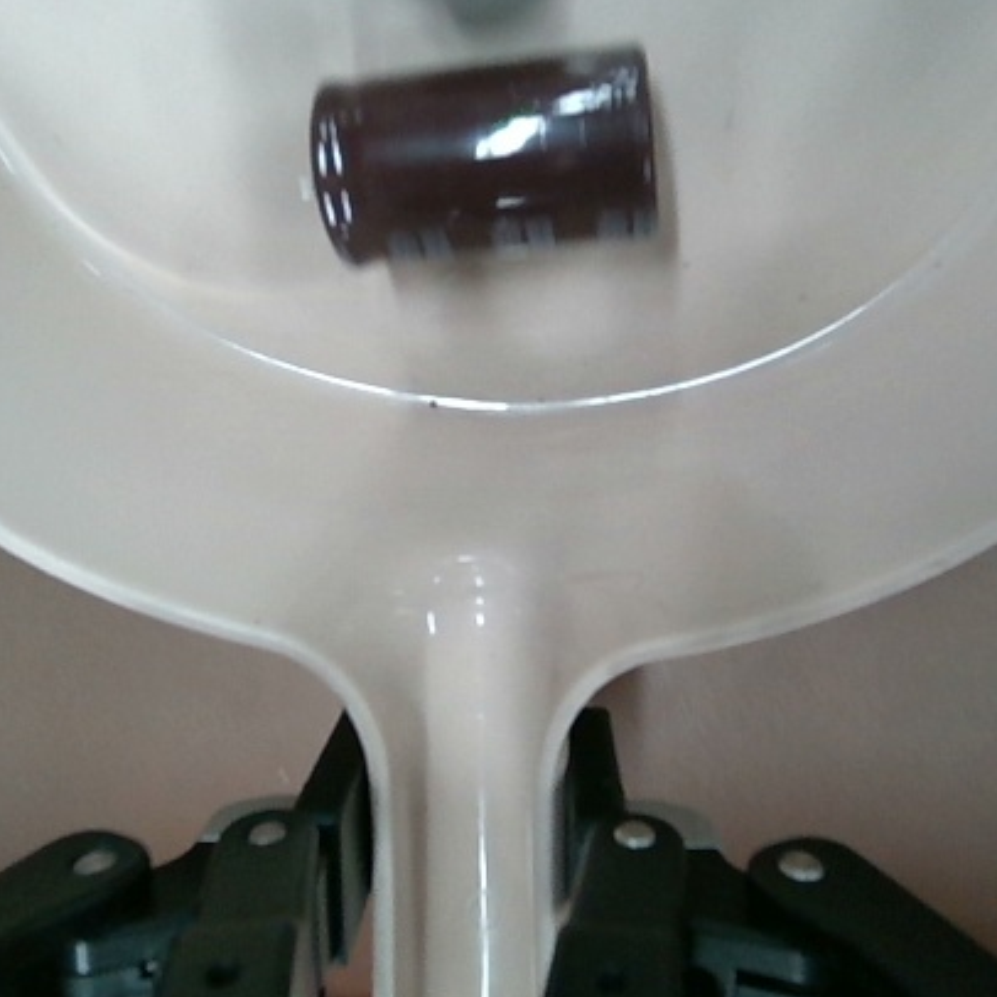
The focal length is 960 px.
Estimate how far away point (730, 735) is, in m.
0.211
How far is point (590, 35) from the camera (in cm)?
15.4
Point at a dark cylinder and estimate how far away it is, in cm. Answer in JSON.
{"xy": [512, 155], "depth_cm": 15.6}
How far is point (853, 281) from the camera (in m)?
0.161
